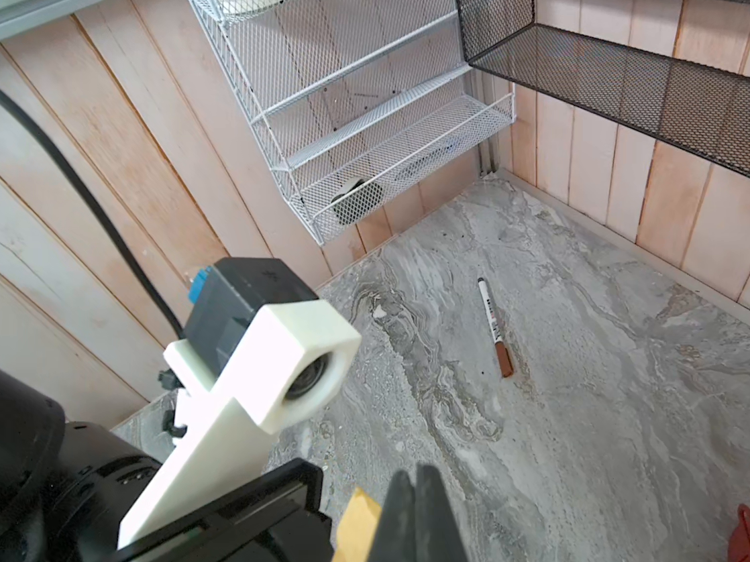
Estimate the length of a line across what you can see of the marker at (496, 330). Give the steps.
Physical size: about 13.7 cm
Edge pixels: (483, 278), (508, 376)
Size in pixels = sqrt((508 - 483)^2 + (376 - 278)^2) = 101 px
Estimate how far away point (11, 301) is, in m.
0.497
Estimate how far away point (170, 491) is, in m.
0.135
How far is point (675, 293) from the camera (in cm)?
55.4
